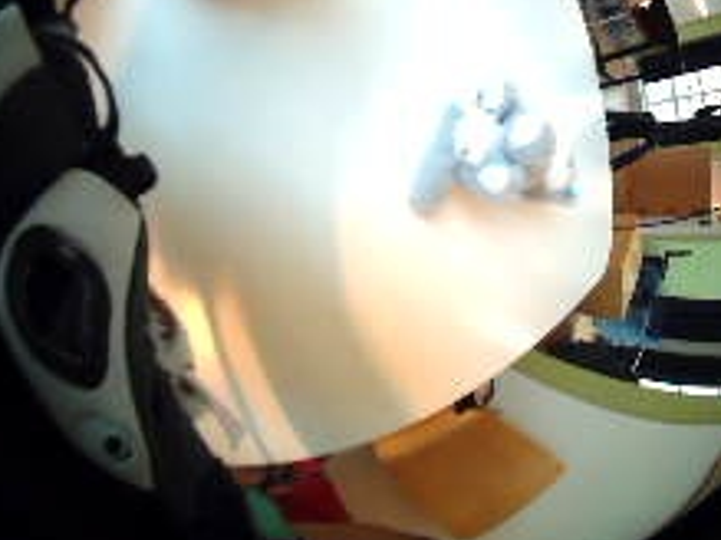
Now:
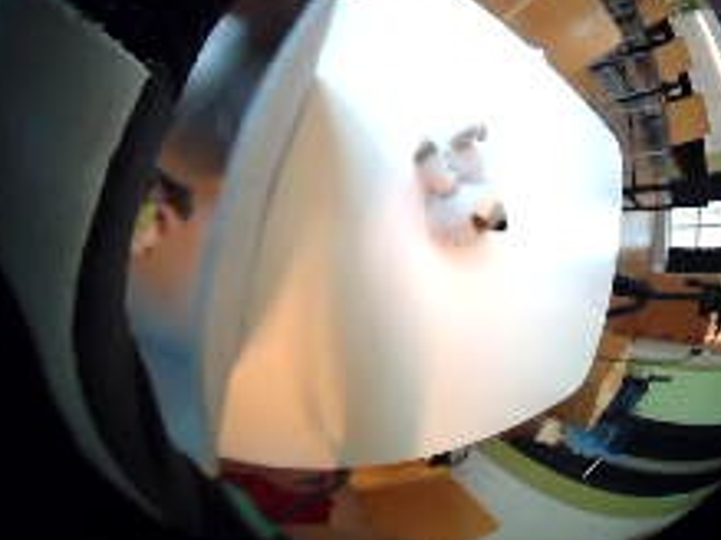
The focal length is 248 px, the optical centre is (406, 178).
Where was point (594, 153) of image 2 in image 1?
out of view
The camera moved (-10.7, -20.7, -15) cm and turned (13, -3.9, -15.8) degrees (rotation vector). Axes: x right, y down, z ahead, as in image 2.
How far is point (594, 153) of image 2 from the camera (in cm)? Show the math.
In image 1: out of view, so can't triangulate
Depth ~ 50.9 cm
